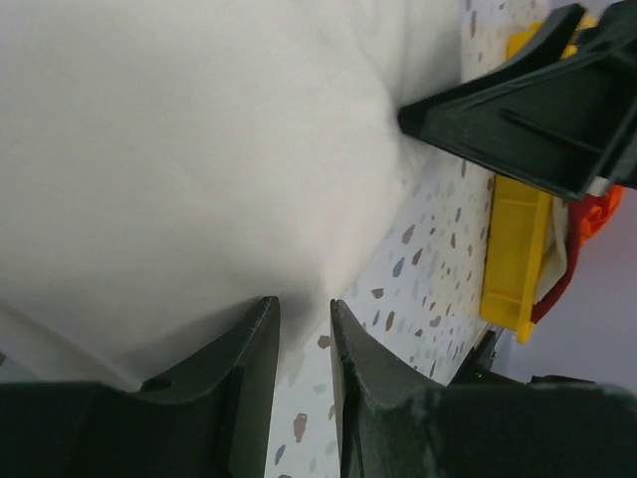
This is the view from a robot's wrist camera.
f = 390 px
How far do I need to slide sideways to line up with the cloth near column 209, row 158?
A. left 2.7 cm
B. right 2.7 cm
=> A.
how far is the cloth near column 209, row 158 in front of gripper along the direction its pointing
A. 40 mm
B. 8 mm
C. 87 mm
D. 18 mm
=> D.
